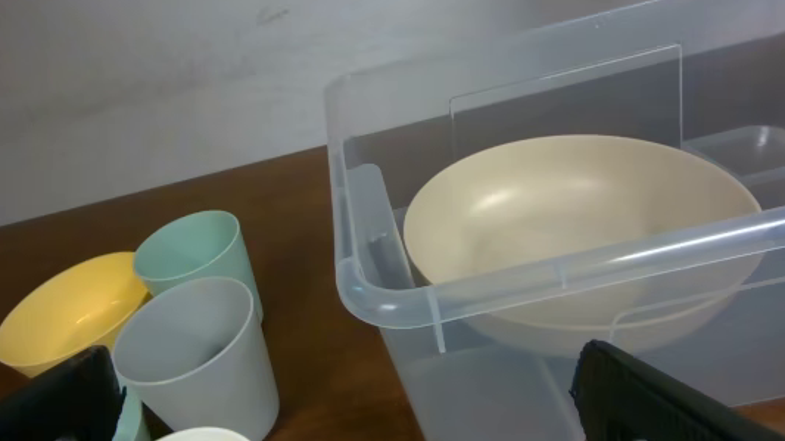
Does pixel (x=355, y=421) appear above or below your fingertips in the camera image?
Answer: Below
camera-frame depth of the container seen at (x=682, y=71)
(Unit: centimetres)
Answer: 39.0 centimetres
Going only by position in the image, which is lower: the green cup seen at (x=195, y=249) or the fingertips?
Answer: The fingertips
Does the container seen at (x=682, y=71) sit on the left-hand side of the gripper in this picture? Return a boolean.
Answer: False
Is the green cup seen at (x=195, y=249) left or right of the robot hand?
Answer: Left
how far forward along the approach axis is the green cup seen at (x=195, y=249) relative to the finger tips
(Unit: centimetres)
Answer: 23.7 centimetres
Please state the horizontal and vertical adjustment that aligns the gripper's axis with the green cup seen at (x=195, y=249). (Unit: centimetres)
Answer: Left: 11.9 centimetres, then down: 12.1 centimetres
